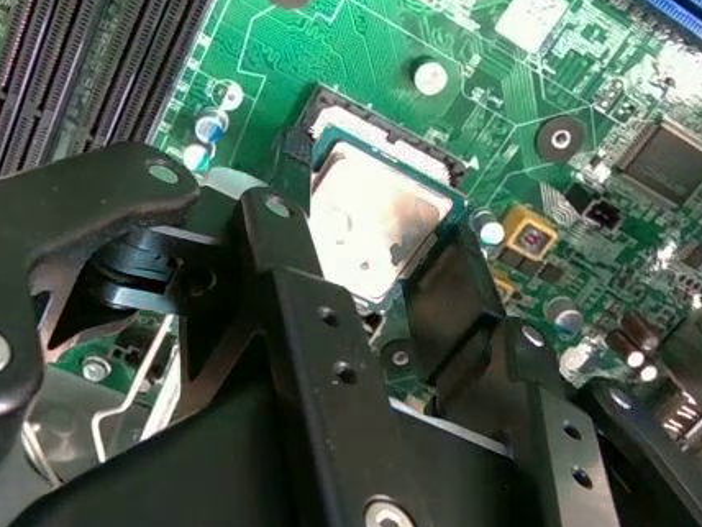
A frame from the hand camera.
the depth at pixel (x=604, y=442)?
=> 11.4 cm
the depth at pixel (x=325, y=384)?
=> 7.6 cm
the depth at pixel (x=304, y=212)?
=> 11.6 cm
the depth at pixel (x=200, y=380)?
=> 10.3 cm
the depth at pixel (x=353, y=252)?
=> 15.2 cm
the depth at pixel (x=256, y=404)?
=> 7.7 cm
